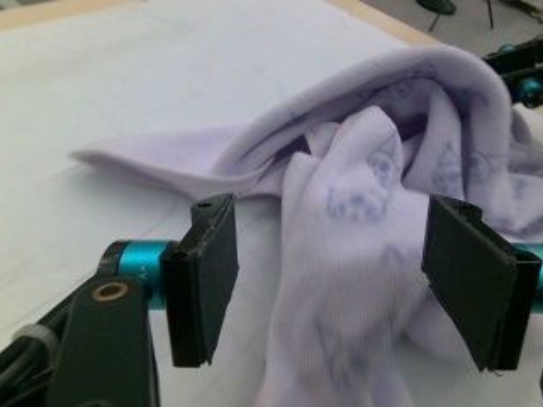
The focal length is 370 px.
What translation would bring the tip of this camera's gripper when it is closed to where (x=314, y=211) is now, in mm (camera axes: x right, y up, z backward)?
(2, 4, -49)

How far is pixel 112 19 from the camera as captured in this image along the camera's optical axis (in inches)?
13.32

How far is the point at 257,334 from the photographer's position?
174 millimetres

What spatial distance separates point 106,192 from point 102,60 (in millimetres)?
139

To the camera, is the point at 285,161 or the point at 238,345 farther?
the point at 285,161

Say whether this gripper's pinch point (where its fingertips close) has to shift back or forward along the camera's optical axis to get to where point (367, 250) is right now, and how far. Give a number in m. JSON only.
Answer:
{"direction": "forward", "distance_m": 0.035}

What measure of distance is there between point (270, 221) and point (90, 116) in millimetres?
143

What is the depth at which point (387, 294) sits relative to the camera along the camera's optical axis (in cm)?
14.2

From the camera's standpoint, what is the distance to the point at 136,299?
0.065m

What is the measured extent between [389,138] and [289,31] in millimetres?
249

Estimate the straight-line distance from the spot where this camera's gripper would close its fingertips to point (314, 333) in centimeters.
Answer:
5.1

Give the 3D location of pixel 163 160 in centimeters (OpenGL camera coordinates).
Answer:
(-6.1, 2.5, -21.5)

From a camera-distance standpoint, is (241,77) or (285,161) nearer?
(285,161)

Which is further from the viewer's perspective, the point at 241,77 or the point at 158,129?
the point at 241,77

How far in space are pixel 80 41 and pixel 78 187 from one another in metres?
0.161

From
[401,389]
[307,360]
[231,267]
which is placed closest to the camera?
[231,267]

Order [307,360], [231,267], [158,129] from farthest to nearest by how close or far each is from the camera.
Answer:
1. [158,129]
2. [307,360]
3. [231,267]

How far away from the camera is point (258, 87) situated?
307mm

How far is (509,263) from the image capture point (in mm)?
65

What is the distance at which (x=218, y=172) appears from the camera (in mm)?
215

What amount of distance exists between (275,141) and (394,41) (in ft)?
0.938

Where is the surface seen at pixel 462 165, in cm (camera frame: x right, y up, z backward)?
(10.5, 2.1, -19.5)

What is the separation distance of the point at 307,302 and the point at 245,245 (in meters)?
0.069

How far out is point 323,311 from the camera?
14.1 cm

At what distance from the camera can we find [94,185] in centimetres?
21.6

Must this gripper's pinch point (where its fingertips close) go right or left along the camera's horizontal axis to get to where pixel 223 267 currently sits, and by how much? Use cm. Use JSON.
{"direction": "left", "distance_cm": 2.8}

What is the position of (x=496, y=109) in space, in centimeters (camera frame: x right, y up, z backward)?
(11.8, 4.9, -18.4)
